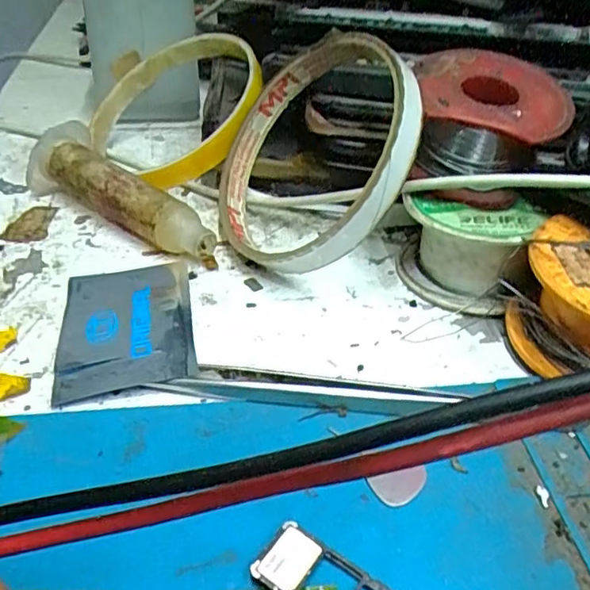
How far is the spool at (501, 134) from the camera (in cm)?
19.9
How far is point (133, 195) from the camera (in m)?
0.217
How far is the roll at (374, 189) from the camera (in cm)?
20.5
